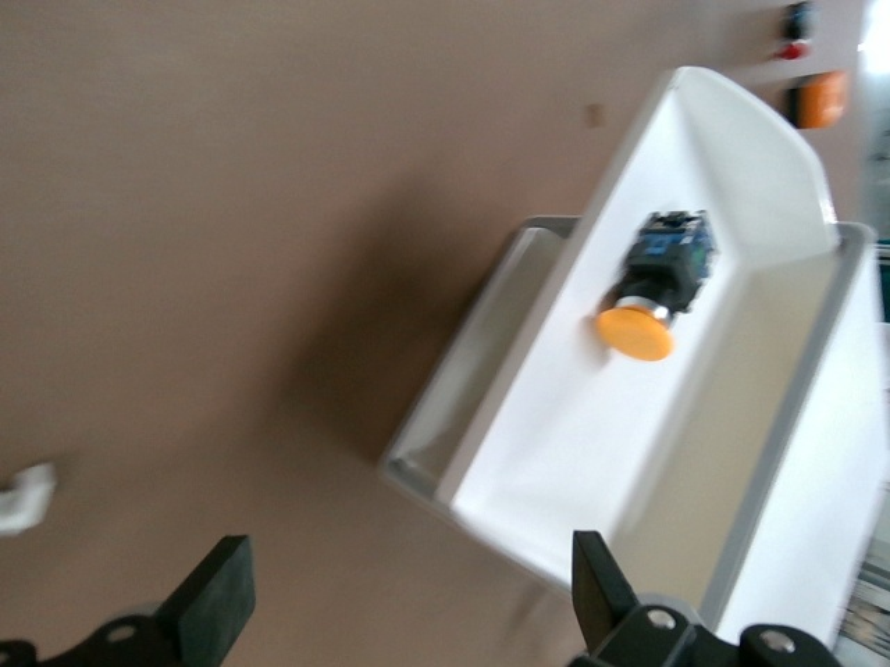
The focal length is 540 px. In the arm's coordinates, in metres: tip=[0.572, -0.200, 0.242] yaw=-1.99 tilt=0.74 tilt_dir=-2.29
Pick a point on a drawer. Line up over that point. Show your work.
Drawer: at (584, 445)
Going straight down, the gripper lands at: (180, 361)
Gap right in the image ≈ 0.138 m
Gap up in the image ≈ -0.029 m
Image right, in the arm's axes = (cos(yaw), sin(yaw)) = (cos(-1.99), sin(-1.99)) = (-0.407, -0.913)
Image up, in the arm's axes = (-sin(yaw), cos(yaw)) = (0.913, -0.407)
Move = gap right * image right + gap up * image up = 0.138 * (-0.407, -0.913) + (-0.029) * (0.913, -0.407) = (-0.083, -0.114) m
Target = tip + move = (0.572, -0.200) + (-0.083, -0.114) = (0.489, -0.314) m
Length of the move = sqrt((-0.083)^2 + (-0.114)^2) = 0.141 m
Lined up before moving (within 0.02 m)? 0.141 >= 0.02, so no
